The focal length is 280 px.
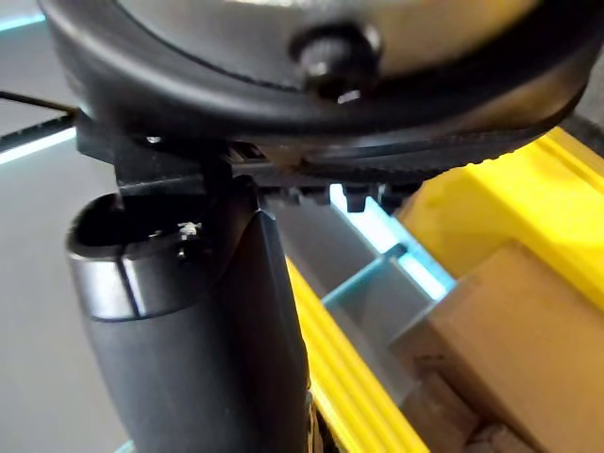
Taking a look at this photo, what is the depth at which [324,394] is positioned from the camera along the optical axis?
23.5 cm

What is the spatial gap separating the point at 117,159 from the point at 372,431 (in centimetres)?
26.1

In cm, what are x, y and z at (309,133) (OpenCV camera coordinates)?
(0.0, -1.8, 5.3)

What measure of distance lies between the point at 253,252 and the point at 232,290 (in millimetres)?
11

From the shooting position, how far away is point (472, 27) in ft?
0.14

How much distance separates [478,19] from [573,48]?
1.9 centimetres

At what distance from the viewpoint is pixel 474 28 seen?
0.04 meters

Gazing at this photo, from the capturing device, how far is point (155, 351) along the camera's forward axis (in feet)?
0.17

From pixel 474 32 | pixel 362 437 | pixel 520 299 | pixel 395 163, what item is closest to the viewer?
pixel 474 32

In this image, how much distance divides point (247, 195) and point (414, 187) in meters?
0.05

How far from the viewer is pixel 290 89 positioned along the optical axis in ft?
0.16

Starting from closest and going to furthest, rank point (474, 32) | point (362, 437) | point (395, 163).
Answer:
point (474, 32)
point (395, 163)
point (362, 437)

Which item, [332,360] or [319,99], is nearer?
[319,99]

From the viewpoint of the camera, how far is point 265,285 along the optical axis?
0.07 metres

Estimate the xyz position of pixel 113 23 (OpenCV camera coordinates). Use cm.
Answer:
(-3.1, -3.3, 4.4)

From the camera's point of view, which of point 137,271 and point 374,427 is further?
point 374,427

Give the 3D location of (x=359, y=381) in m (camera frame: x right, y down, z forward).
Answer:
(0.043, 0.127, 0.241)

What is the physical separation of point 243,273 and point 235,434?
0.04 meters

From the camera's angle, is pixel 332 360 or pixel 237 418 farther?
pixel 332 360

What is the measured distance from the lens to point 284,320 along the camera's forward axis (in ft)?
0.26

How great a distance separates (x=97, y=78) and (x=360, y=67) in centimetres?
4.5

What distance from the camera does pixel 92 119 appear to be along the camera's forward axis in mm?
60

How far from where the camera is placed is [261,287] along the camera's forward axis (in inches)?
2.72
